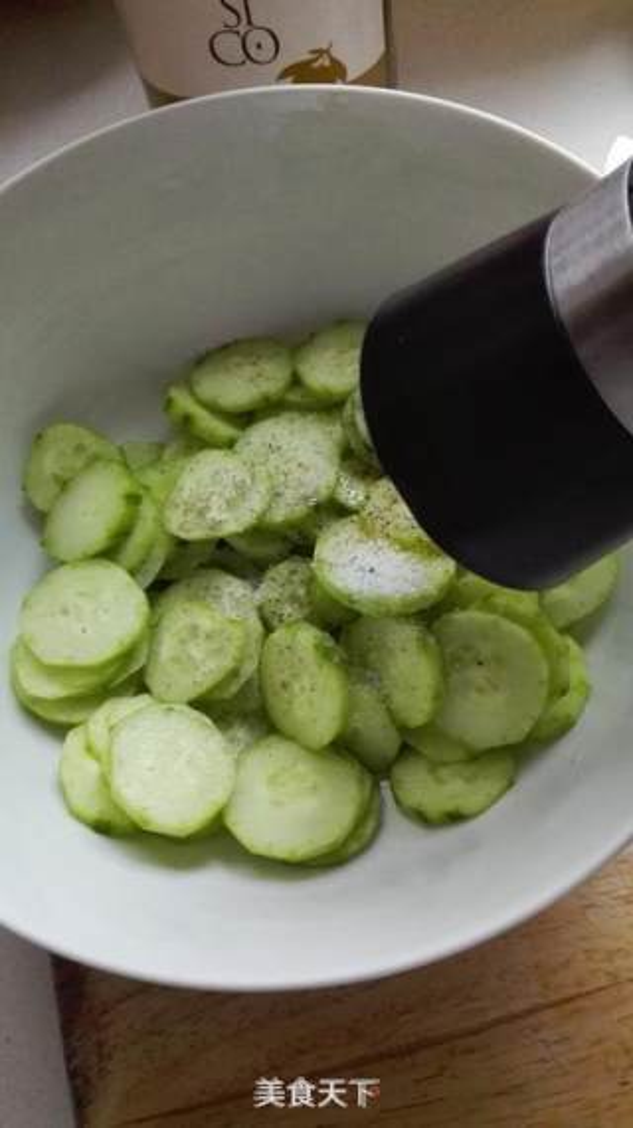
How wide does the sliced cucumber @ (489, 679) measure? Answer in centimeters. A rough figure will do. 4
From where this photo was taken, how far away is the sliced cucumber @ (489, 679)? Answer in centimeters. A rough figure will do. 60
